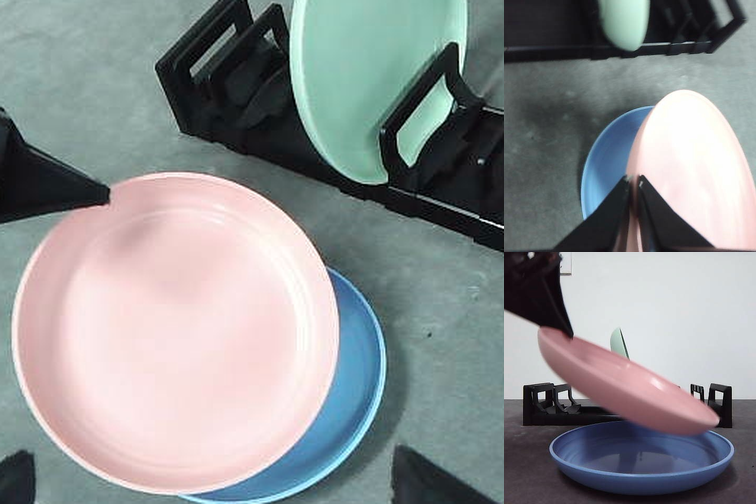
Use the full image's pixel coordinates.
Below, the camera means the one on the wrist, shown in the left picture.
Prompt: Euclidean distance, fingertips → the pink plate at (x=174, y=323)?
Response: 0.302 m

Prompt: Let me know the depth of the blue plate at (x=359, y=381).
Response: 0.440 m

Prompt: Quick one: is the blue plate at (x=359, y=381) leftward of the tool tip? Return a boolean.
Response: false

